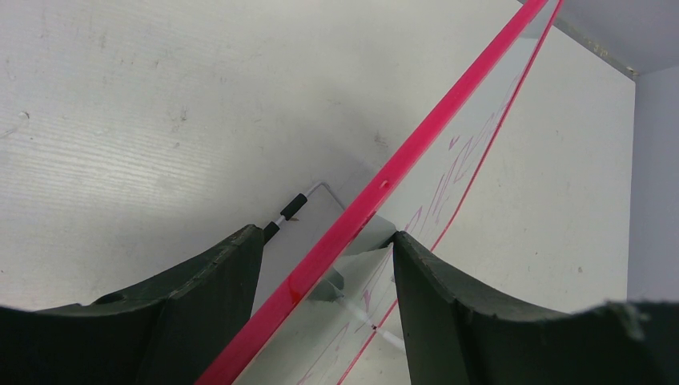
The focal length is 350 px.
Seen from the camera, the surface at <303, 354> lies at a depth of 5.6 inches.
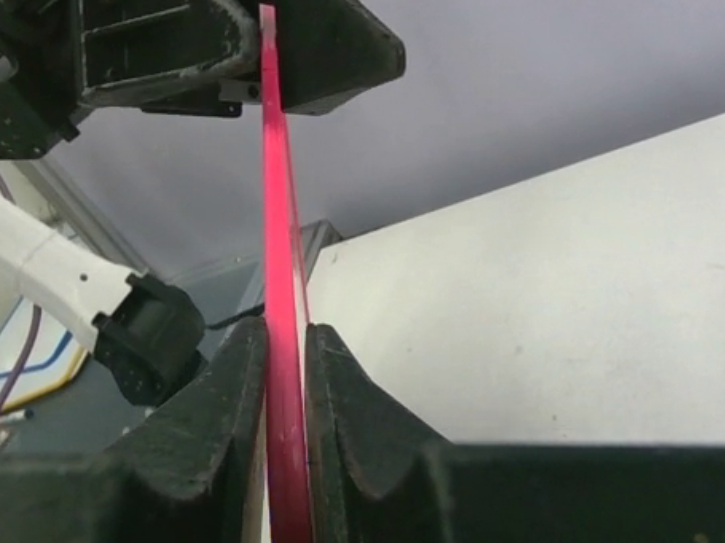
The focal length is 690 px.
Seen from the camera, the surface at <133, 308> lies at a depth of 22.3 inches.
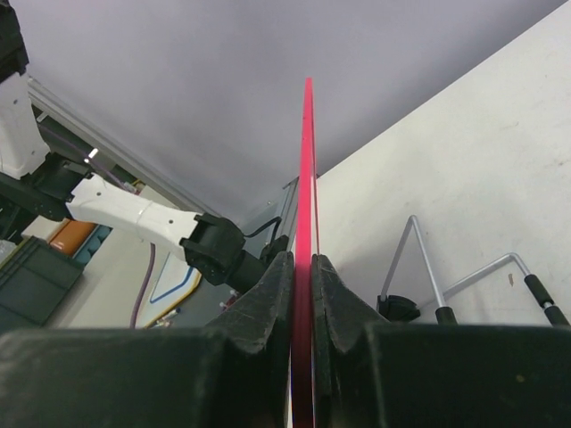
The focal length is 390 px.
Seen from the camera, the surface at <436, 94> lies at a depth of 26.3 inches.
